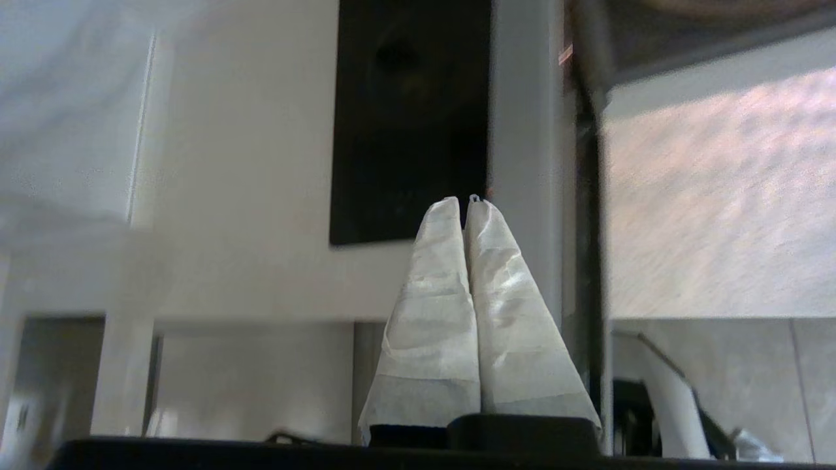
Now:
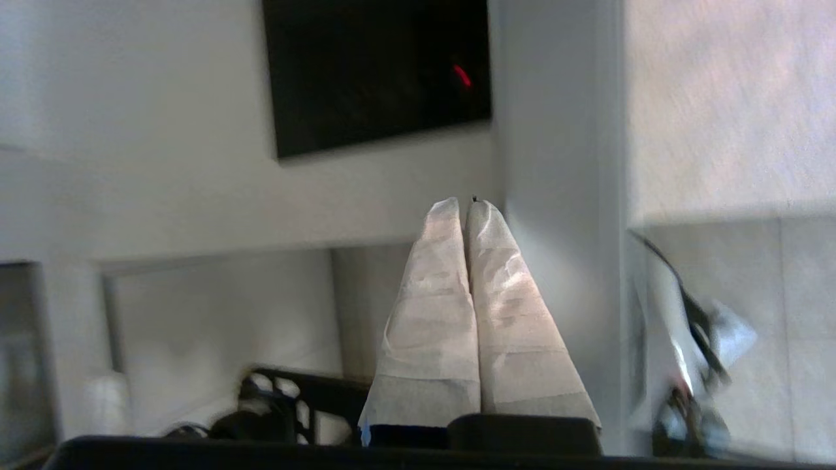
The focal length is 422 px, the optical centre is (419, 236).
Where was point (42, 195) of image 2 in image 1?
[125, 258]
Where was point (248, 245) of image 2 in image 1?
[293, 314]
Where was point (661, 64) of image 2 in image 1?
[642, 191]
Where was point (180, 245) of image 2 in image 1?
[233, 310]
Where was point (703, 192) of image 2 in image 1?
[682, 295]
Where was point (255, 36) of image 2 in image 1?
[326, 148]
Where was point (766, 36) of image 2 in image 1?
[722, 177]
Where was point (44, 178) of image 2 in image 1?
[130, 244]
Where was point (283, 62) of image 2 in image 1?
[345, 168]
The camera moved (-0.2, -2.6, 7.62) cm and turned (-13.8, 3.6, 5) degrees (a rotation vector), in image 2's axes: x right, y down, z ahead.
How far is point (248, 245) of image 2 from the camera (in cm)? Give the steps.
Match in image 1: (293, 314)
Lens distortion: small
With the camera's turn undone = (293, 314) rotated by (13.8, -3.6, -5) degrees = (269, 224)
Shift in x = 269 - 248 = 21 px
Pixels from centre = 269 - 419 = -150 px
Depth = (focal length * move right - pixels from centre * move ahead) / shift = (422 * (-0.2) - (-150) * 7.62) / 21 = (-84.4 - (-1143)) / 21 = 1058.6 / 21 = 50.4 cm
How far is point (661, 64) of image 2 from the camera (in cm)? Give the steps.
Match in image 1: (642, 191)
Lens distortion: small
With the camera's turn undone = (642, 191) rotated by (13.8, -3.6, -5) degrees = (612, 67)
Shift in x = 612 - 661 = -49 px
Pixels from centre = 612 - 419 = 193 px
Depth = (focal length * move right - pixels from centre * move ahead) / shift = (422 * (-0.2) - 193 * 7.62) / (-49) = (-84.4 - 1470.66) / (-49) = -1555.06 / (-49) = 31.7 cm
